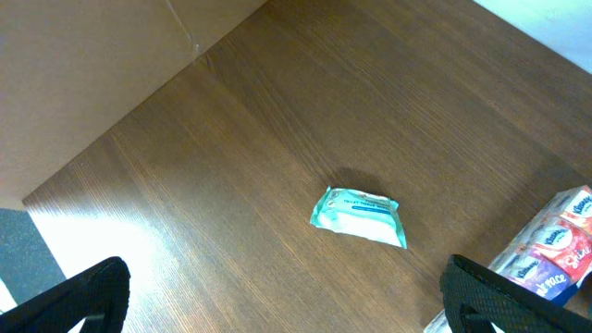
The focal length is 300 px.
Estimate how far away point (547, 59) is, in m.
0.477
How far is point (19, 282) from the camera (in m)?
0.458
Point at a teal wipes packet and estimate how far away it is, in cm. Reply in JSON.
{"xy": [356, 213], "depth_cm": 39.0}
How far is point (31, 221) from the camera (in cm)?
48.6
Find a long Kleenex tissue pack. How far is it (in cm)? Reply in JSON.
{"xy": [543, 262], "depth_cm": 34.1}
